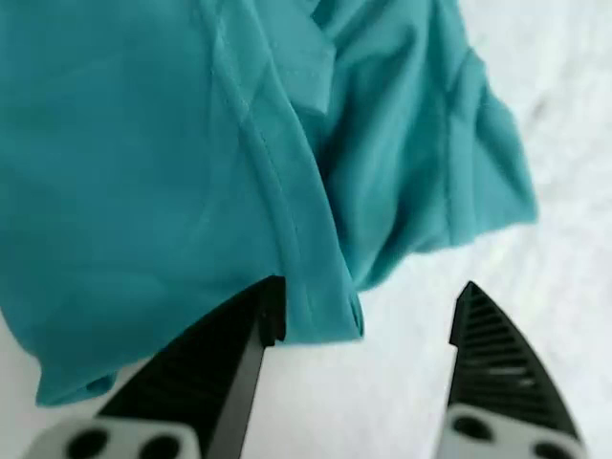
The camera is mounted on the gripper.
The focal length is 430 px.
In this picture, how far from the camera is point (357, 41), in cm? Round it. 14cm.
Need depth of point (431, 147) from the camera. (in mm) 143mm.
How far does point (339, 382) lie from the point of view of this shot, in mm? 162mm.
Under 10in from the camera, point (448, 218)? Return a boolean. True
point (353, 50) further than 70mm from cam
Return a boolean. True
